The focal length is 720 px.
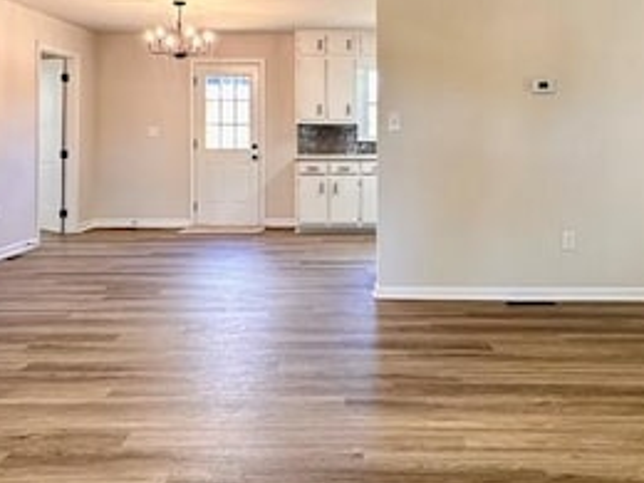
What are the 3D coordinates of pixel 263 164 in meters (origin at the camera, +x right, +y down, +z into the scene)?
(-0.68, -0.96, 8.73)

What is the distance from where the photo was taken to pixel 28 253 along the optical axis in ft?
22.9

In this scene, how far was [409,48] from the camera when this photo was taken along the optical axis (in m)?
4.57

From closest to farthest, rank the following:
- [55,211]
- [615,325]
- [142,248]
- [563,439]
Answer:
[563,439]
[615,325]
[142,248]
[55,211]

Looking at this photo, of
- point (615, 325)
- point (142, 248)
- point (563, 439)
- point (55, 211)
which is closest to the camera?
point (563, 439)

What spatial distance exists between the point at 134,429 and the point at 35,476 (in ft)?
1.37

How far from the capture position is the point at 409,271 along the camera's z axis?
4813 millimetres

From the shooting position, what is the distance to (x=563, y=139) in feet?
15.1

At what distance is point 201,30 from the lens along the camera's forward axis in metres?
7.45

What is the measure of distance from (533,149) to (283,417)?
2640 millimetres

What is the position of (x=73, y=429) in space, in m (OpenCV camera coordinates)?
(-0.91, 0.68, 2.84)

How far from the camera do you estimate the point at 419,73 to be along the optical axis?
4590 millimetres

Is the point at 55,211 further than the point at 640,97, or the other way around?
the point at 55,211

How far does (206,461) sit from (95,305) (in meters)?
2.55

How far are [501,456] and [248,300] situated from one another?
260 cm

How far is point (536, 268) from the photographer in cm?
475

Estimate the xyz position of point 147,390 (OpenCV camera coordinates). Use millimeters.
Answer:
(-737, 616, 3243)

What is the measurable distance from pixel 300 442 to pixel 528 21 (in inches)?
124

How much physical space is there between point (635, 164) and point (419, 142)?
142 cm

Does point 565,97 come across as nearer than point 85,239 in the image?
Yes

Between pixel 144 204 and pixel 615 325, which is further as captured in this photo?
pixel 144 204

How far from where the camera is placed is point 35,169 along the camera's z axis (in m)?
7.43

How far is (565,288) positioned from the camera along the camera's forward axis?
15.6ft
